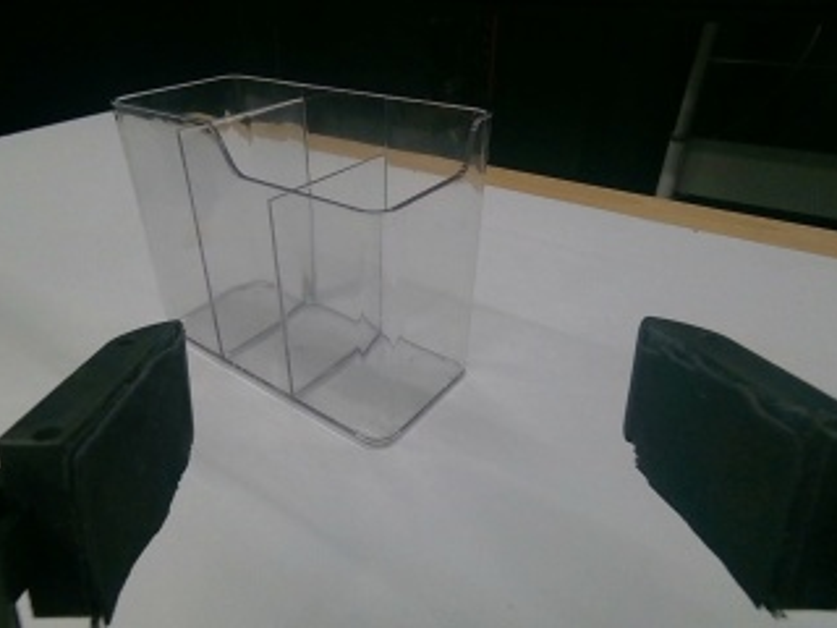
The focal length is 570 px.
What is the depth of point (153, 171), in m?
0.207
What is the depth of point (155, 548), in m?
0.162
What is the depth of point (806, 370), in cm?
22.5
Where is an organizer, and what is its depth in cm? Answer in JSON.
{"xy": [312, 249], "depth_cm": 16.7}
